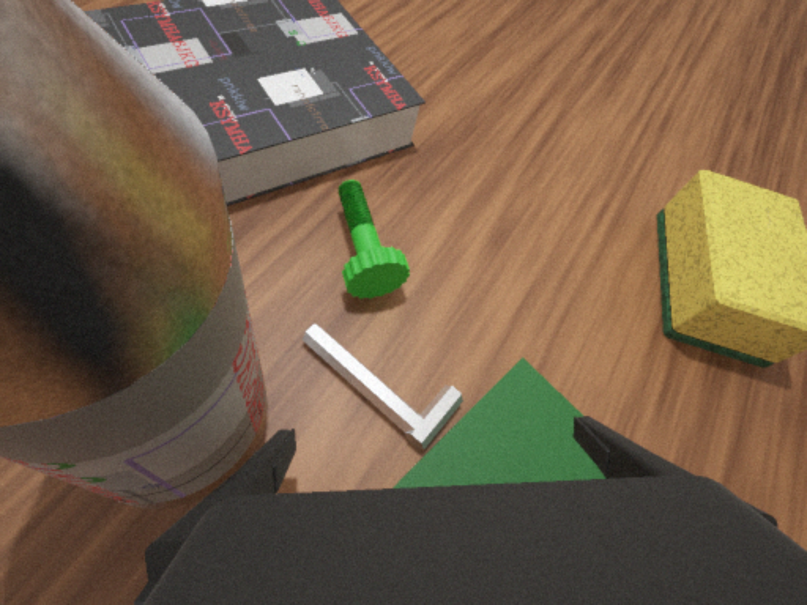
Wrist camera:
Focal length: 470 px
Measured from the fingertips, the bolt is 0.07 meters away.
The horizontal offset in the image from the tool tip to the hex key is 0.02 meters left.
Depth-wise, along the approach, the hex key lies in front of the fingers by 0.03 meters.
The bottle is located 0.11 meters from the end effector's fingertips.
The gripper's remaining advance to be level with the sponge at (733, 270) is 0.07 meters.
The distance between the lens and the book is 0.23 meters.
